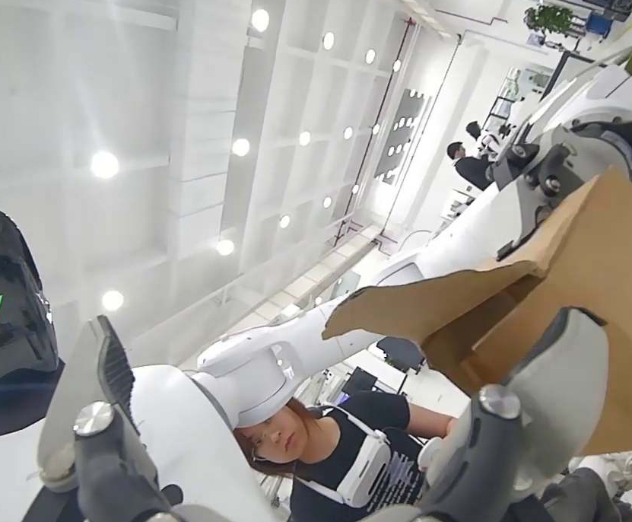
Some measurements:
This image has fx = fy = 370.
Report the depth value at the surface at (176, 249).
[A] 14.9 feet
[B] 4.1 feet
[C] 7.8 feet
A
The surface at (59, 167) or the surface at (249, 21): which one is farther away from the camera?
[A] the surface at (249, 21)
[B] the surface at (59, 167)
A
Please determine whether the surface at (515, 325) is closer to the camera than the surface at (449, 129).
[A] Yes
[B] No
A
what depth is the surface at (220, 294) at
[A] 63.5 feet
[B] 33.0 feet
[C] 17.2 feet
C
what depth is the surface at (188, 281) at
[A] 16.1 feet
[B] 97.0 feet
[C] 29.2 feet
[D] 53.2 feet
A
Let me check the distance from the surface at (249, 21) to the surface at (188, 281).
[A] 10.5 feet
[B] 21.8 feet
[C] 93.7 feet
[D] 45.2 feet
A
